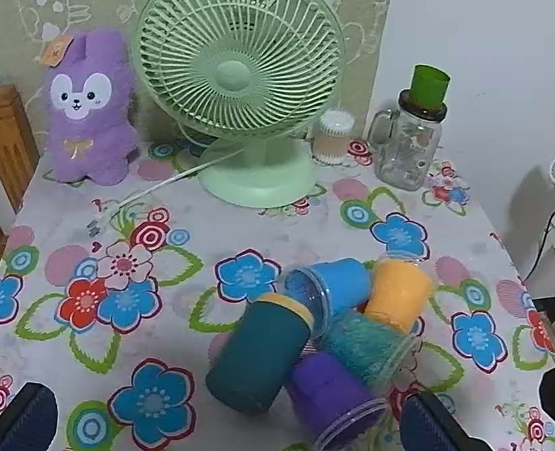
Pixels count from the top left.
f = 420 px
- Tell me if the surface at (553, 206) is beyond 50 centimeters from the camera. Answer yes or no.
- yes
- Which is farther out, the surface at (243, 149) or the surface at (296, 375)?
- the surface at (243, 149)
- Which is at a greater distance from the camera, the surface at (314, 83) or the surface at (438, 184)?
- the surface at (438, 184)
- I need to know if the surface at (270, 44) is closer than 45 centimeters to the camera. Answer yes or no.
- yes
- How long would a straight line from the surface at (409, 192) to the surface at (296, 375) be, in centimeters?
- 37.9 centimeters
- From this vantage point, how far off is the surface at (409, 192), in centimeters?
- 62.5 centimeters
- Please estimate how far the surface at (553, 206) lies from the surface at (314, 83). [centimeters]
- 90.3 centimeters
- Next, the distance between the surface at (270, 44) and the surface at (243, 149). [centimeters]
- 24.9 centimeters
